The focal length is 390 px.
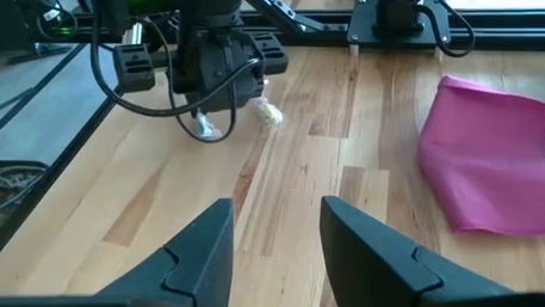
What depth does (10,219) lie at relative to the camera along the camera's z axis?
0.384m

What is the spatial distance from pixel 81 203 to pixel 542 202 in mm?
423

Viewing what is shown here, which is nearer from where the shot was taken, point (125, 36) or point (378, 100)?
point (125, 36)

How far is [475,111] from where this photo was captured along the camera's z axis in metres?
0.390

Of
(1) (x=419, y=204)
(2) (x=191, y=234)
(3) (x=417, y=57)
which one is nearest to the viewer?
(2) (x=191, y=234)

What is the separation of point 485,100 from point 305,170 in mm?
186

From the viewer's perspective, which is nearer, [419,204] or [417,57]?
[419,204]

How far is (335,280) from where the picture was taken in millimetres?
94

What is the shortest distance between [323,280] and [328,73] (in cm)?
28.5

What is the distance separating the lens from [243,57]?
0.372m

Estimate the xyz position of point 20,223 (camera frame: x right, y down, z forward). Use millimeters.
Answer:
(-262, 73, 386)

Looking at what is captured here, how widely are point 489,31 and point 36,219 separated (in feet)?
1.908

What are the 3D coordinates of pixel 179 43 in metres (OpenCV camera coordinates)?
(-0.091, -0.108, 0.372)

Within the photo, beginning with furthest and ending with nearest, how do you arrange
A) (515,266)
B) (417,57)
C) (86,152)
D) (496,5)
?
1. (496,5)
2. (417,57)
3. (86,152)
4. (515,266)

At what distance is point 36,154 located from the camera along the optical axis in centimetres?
168.8

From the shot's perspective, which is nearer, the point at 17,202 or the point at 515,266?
the point at 515,266

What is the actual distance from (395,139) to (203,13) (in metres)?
0.233

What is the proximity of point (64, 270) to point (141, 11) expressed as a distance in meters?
0.241

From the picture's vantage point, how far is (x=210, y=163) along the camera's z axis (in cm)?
42.1

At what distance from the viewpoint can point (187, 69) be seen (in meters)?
0.387

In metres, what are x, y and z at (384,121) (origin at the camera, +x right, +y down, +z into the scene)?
(0.123, -0.036, 0.437)

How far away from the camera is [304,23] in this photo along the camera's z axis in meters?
0.545

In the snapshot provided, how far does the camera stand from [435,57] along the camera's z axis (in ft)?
1.662
